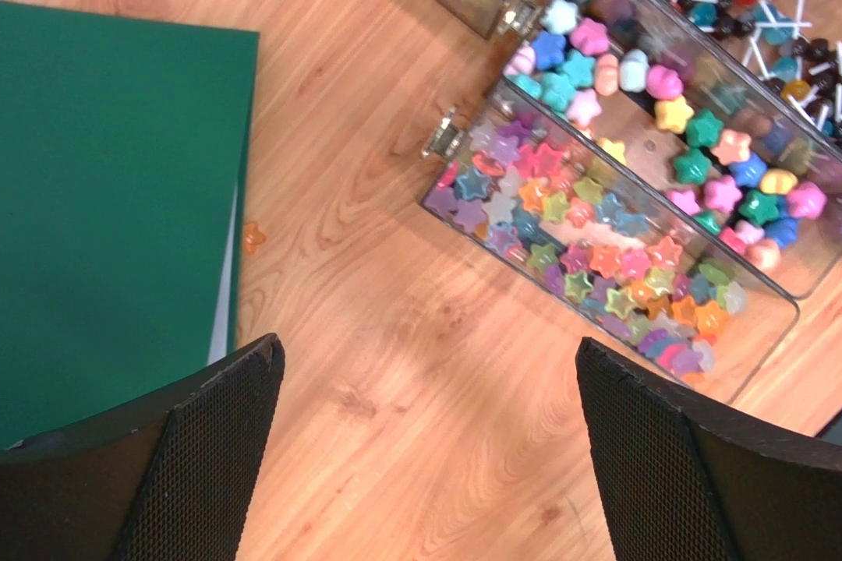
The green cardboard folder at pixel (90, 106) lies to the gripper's left.
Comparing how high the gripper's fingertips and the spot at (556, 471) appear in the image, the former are higher.
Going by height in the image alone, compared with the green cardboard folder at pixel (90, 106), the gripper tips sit lower.
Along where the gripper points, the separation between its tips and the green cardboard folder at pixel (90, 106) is 17.9 cm.
